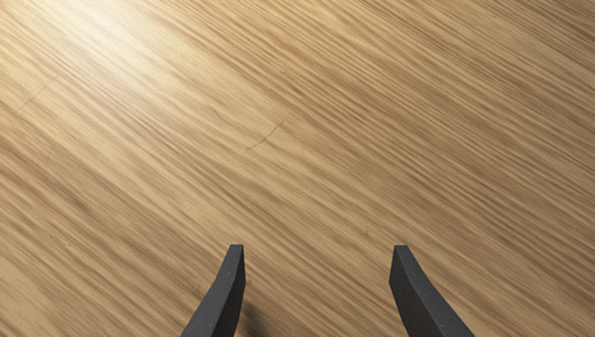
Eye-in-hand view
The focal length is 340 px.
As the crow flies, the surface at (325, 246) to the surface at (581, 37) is 31 cm.
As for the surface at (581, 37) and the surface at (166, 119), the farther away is the surface at (581, 37).
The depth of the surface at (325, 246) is 17 cm.
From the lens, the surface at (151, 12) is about 22 cm away.
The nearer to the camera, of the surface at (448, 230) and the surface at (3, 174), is the surface at (3, 174).
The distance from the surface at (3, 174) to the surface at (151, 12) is 12 cm.
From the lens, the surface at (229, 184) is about 18 cm away.
